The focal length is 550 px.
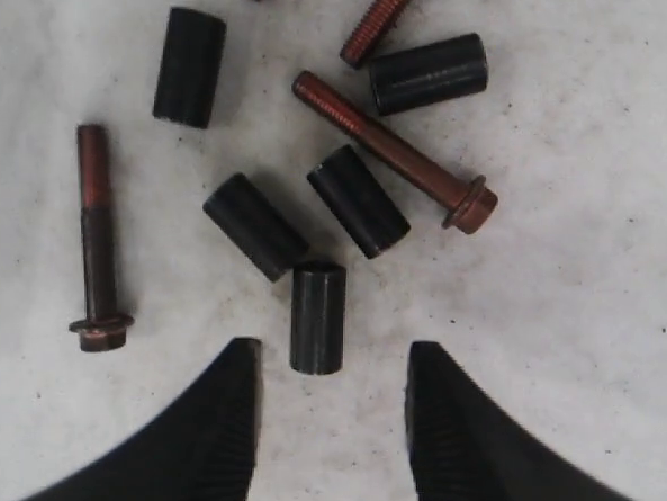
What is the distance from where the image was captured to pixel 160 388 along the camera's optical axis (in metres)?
0.204

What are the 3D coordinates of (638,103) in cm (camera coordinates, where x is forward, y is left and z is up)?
(17.5, -9.6, 4.7)

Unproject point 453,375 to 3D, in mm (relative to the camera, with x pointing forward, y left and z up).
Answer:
(99, -21, -22)

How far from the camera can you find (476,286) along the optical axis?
0.620 feet

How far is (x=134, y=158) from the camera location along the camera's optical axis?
18.9 centimetres

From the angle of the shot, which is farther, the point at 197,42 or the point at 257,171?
the point at 257,171

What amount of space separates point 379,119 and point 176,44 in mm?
68

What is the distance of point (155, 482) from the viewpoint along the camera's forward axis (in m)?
0.068

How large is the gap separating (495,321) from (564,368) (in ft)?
0.091

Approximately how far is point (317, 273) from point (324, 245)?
17 millimetres

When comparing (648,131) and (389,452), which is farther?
(389,452)

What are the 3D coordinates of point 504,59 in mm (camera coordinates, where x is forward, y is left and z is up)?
(176, -54, 61)

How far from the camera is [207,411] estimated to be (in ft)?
0.281

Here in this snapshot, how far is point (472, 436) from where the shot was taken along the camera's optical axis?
0.080 m

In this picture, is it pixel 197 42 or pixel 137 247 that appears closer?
pixel 197 42

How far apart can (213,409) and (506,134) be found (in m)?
0.134

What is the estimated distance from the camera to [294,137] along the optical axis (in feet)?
0.605

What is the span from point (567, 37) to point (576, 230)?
0.061 m

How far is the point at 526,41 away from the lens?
0.174 metres

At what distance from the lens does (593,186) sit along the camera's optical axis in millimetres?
181

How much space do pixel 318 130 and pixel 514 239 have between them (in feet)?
0.244
